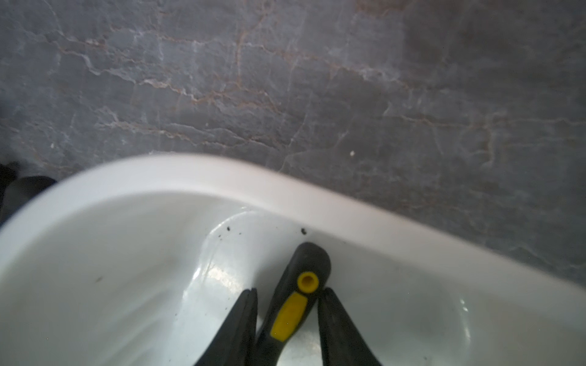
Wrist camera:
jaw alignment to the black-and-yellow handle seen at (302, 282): Right: 5 millimeters / up: 20 millimeters.
